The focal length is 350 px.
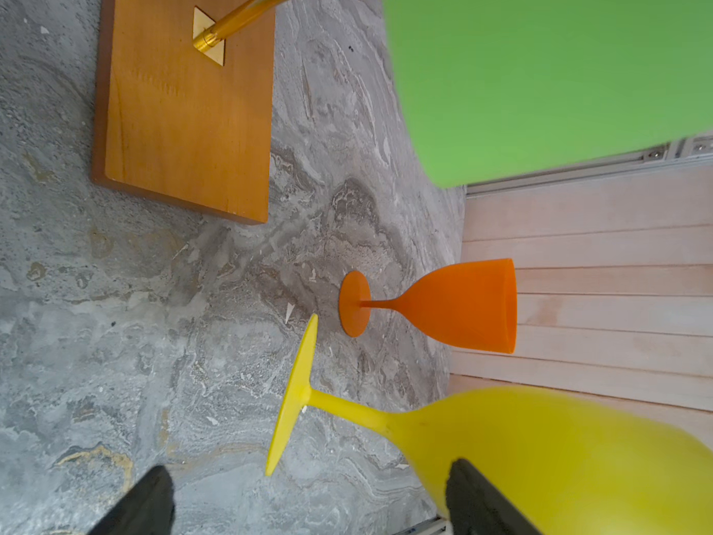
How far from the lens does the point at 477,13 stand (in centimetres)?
7.0

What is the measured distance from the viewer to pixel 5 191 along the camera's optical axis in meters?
0.142

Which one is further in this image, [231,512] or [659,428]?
[231,512]

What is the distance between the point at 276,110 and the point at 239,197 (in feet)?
0.356

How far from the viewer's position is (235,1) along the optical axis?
0.796 ft

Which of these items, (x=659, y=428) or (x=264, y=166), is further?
(x=264, y=166)

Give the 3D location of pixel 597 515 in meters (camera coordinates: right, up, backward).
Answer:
(0.082, -0.081, -0.130)

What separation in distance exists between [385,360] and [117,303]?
36.7 centimetres

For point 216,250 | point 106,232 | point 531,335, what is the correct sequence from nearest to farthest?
1. point 106,232
2. point 216,250
3. point 531,335

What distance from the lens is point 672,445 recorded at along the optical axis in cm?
14.9

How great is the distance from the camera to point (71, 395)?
161mm

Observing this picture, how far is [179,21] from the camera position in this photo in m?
0.203

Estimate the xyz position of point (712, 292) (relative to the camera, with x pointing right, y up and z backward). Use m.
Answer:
(0.603, -0.042, -0.684)

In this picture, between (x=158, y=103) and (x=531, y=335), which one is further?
(x=531, y=335)

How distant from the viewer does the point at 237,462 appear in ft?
0.841

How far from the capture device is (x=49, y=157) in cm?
15.7

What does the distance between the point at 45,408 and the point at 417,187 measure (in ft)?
1.823

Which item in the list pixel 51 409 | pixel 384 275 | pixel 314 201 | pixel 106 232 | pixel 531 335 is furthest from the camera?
pixel 531 335

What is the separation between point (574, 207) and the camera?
2.714ft

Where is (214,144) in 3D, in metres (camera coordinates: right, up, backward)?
(-0.096, 0.077, -0.223)

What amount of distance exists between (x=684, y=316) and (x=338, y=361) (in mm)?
662

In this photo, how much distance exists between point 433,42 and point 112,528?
0.370ft

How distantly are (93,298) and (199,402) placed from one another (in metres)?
0.098
